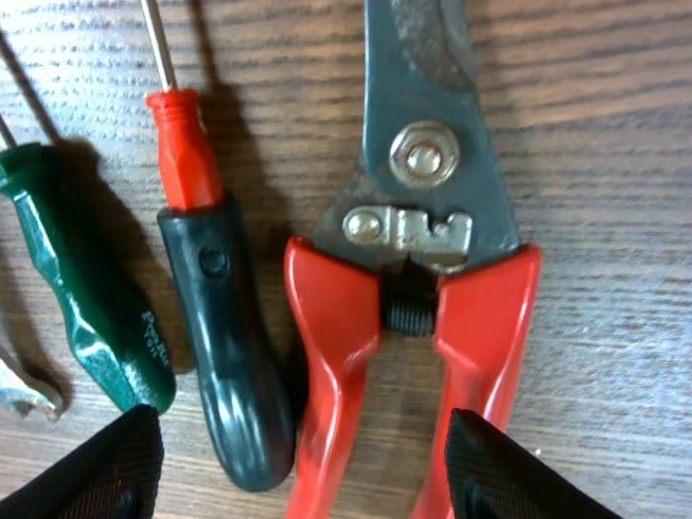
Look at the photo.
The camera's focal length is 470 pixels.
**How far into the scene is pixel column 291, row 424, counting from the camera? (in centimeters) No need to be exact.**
roughly 12 cm

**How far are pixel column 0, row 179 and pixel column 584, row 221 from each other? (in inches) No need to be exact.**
roughly 5 in

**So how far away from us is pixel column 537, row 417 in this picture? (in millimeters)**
roughly 120 mm

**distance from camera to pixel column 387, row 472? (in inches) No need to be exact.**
roughly 5 in

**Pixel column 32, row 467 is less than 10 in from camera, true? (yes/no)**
yes

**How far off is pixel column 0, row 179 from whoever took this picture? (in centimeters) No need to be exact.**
roughly 9 cm

